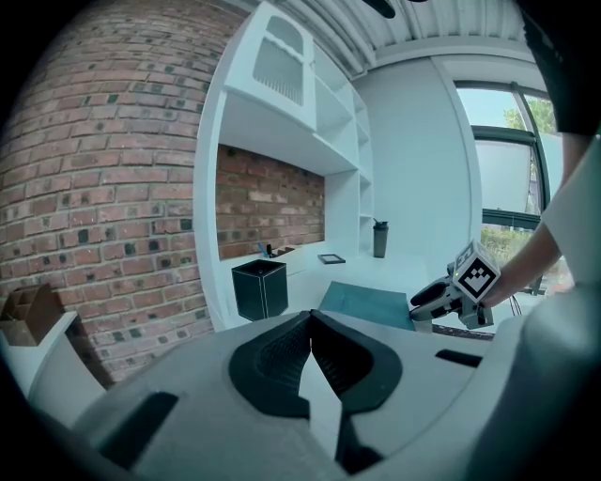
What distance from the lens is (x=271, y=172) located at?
0.651m

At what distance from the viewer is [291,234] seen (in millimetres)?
789

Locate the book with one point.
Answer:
(369, 304)

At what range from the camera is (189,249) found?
0.424 metres

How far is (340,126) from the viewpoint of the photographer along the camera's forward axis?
2.281 ft

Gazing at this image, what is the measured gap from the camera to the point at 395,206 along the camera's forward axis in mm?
1035

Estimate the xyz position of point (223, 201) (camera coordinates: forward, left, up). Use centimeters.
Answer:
(50.5, 31.6, 15.3)

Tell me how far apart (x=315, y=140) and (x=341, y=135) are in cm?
41.3

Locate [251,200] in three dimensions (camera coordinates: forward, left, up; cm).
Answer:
(59.2, 23.4, 17.5)

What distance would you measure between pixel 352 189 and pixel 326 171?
0.185m

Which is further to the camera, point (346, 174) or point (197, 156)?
point (346, 174)

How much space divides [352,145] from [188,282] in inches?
39.60

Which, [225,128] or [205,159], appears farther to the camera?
[225,128]

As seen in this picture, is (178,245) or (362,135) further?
(362,135)

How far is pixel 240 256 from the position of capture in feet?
1.901

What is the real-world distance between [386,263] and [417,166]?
34.46 inches

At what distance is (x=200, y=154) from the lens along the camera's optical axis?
0.269 meters

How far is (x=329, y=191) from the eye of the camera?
2.737 feet
